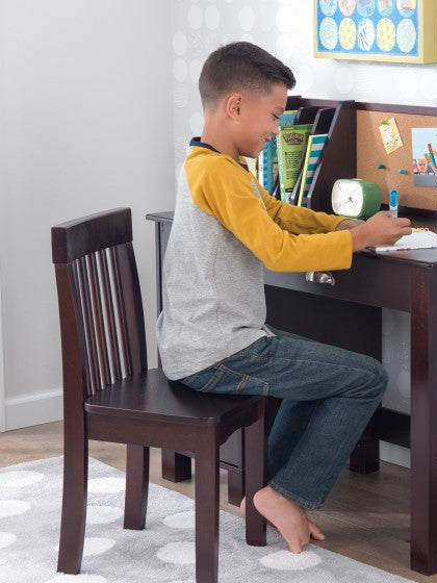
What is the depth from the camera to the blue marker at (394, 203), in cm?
371.4
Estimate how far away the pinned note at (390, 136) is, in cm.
403.8
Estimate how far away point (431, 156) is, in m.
3.862
